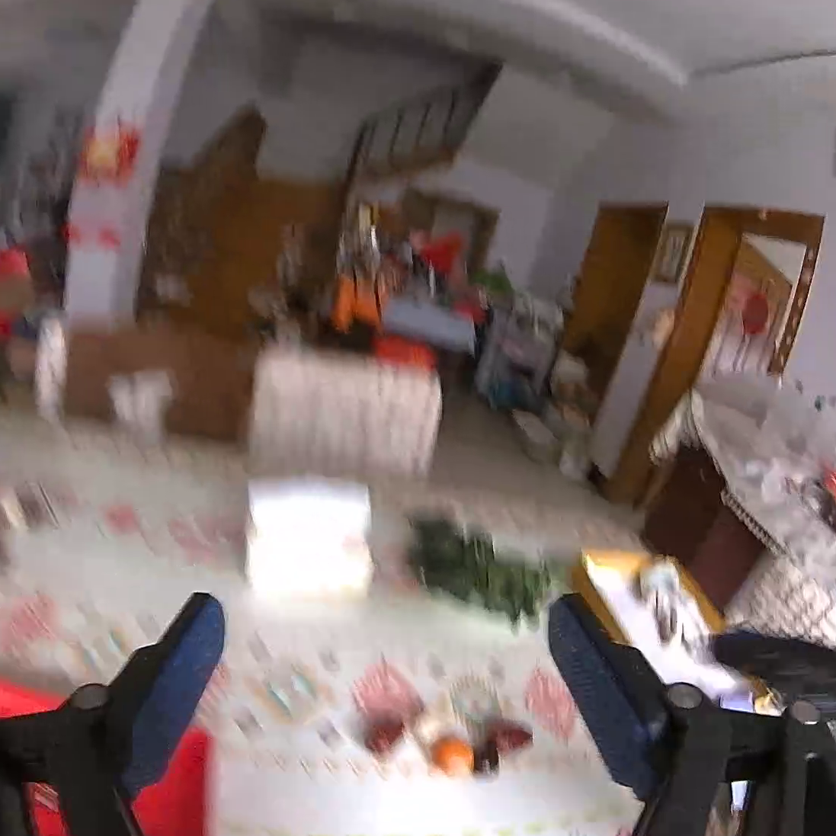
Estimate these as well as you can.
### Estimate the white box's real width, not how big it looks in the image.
Around 141 millimetres, I'd say.

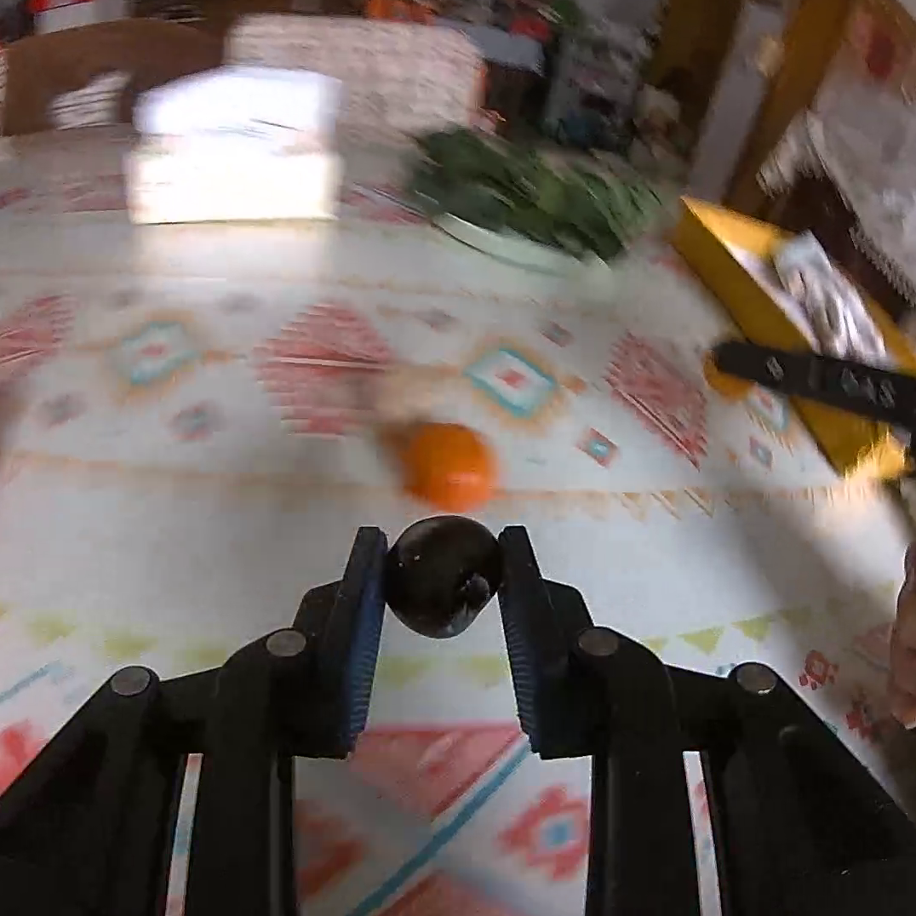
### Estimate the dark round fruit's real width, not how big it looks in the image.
Around 25 millimetres, I'd say.

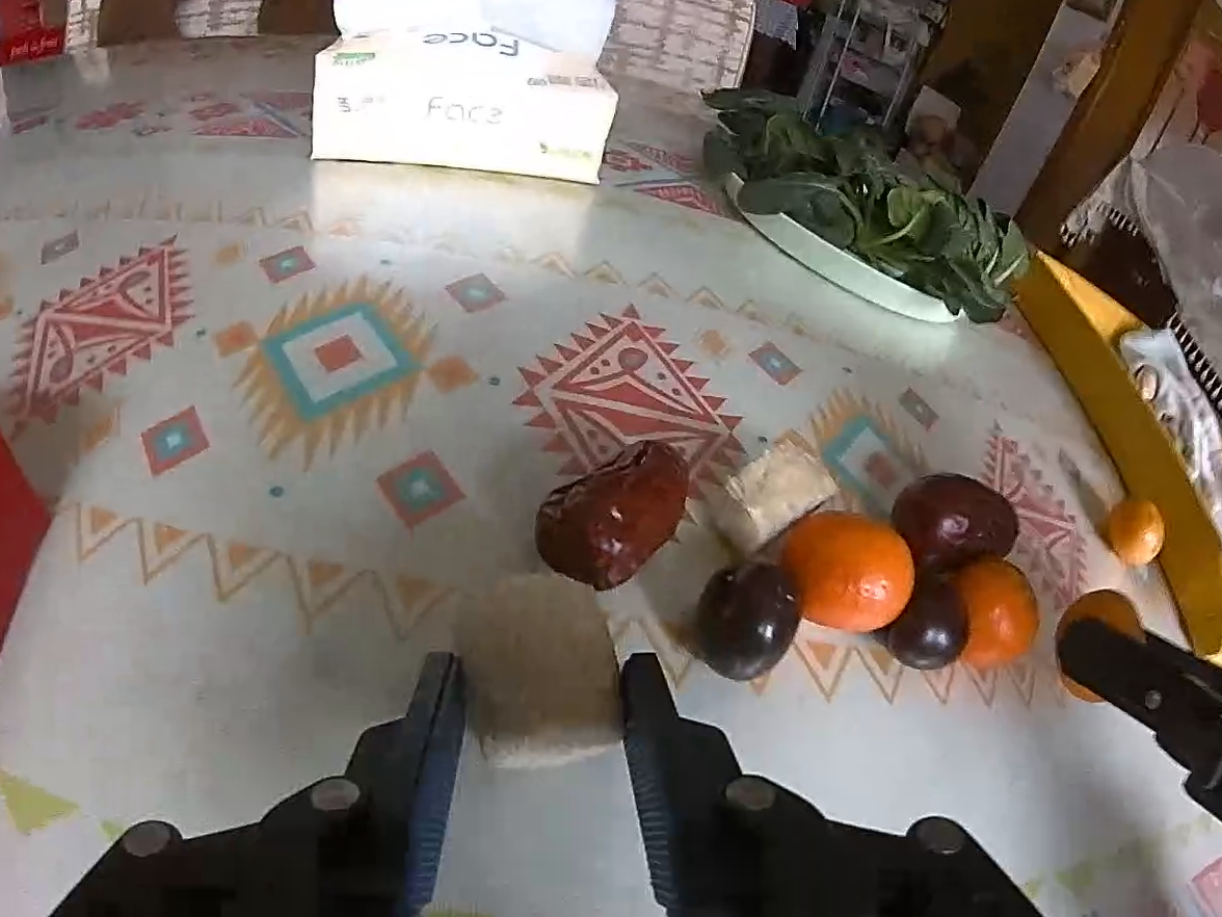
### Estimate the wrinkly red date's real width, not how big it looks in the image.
Around 24 millimetres, I'd say.

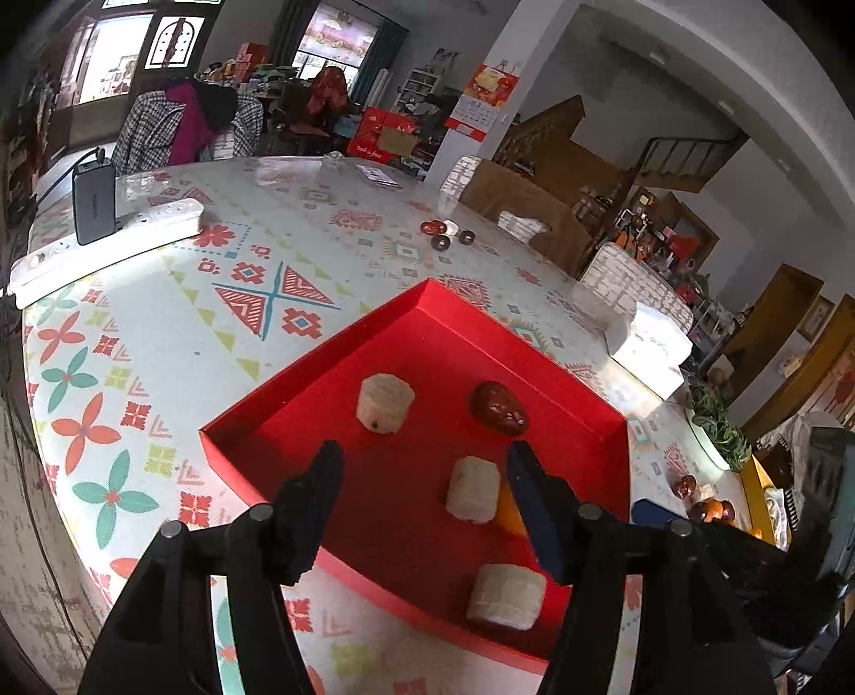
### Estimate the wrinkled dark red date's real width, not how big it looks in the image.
Around 29 millimetres, I'd say.

